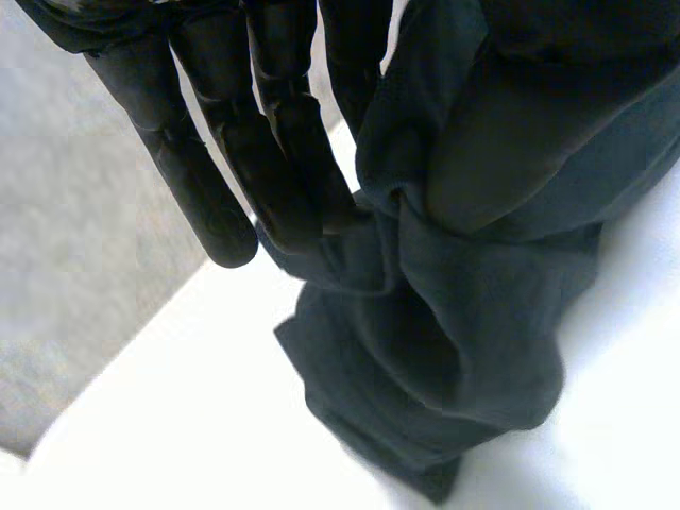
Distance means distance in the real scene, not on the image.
pixel <16, 289>–pixel <105, 231> distance ... 143 millimeters
viewer distance to pixel <16, 289> ... 592 millimeters
pixel <168, 333> range from camera ... 643 millimeters
distance from pixel <100, 283> to pixel <97, 104> ... 266 millimeters
spatial distance pixel <168, 333> to pixel <64, 147> ... 305 millimeters
depth to pixel <97, 104> ... 592 millimeters
range to pixel <105, 231> ... 634 millimeters
